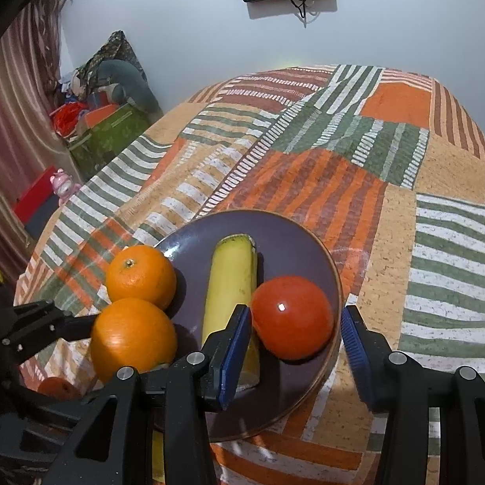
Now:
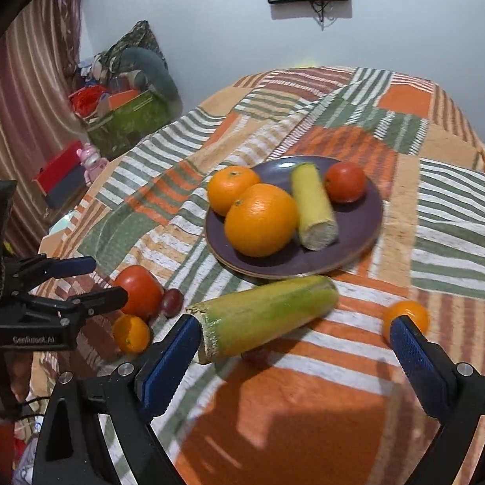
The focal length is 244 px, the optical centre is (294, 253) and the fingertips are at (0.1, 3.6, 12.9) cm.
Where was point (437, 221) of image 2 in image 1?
[434, 332]
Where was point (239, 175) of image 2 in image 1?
[134, 266]
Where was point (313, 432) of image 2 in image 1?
out of view
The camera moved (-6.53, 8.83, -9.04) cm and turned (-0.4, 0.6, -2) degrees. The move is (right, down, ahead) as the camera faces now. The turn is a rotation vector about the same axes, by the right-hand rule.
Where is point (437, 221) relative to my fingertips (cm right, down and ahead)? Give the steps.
Same point in image 1: (434, 332)
Lens distortion: too large to triangulate
Depth ≈ 23.0 cm
Right of the camera ≈ 15.5 cm
Down from the camera ≈ -3.4 cm
Offset = (right, down, depth) - fingertips = (15.5, -3.4, 23.0) - (0.1, 3.6, 12.9) = (15.4, -7.0, 10.1) cm
Between the fingers? no
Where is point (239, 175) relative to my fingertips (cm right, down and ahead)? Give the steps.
Same point in image 1: (134, 266)
Lens distortion: too large to triangulate
Depth ≈ 24.6 cm
Right of the camera ≈ -5.9 cm
Down from the camera ≈ -8.3 cm
Offset = (right, down, depth) - fingertips = (-5.9, -8.3, 24.6) - (0.1, 3.6, 12.9) = (-6.0, -11.9, 11.7) cm
Between the fingers? no
